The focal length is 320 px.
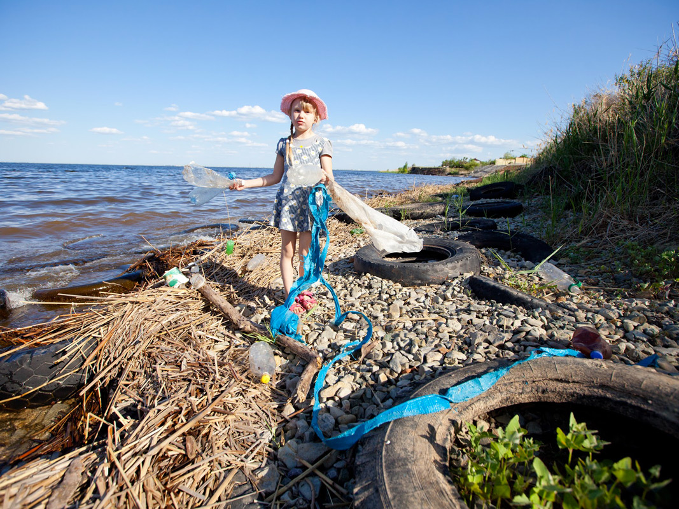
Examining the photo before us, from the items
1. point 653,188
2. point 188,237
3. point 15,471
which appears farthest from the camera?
point 188,237

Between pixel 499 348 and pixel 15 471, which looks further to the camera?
pixel 499 348

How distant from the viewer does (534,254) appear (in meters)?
3.99

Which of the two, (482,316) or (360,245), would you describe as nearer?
(482,316)

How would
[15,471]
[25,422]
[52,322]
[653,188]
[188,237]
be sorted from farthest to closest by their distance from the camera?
[188,237] > [653,188] > [52,322] > [25,422] > [15,471]

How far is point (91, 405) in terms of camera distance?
215cm

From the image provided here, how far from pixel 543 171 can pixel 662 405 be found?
7440 mm

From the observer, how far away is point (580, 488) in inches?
42.8

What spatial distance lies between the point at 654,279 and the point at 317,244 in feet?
10.1

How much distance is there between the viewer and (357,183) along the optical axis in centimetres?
2263

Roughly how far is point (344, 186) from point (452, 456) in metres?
16.5

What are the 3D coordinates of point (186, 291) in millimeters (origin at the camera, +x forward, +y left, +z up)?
(3258, 1535, -364)

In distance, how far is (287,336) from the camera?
250 cm

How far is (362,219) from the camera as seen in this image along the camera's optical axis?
9.17 ft

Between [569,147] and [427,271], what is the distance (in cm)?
485

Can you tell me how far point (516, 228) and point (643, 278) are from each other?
8.90 ft

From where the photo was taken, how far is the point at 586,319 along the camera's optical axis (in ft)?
8.25

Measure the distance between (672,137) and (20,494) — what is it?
265 inches

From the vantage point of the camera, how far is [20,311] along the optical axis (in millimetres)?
3525

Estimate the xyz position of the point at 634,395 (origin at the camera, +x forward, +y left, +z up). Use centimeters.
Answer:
(143, -131, -62)

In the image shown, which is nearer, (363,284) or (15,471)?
(15,471)

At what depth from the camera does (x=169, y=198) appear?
12.5m

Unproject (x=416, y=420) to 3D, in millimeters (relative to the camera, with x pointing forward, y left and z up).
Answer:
(1499, -356, -765)
